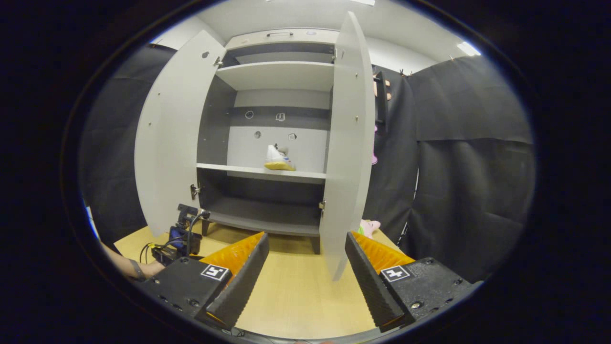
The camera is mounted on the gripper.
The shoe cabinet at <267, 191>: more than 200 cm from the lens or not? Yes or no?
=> no
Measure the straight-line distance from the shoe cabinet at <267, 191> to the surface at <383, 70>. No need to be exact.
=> approx. 140 cm
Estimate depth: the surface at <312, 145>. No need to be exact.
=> approx. 71 cm
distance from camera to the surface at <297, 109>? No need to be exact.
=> approx. 68 cm
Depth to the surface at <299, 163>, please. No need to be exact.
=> approx. 72 cm
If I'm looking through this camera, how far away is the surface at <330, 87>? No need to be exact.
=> approx. 60 cm
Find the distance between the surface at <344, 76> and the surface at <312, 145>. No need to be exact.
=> approx. 44 cm
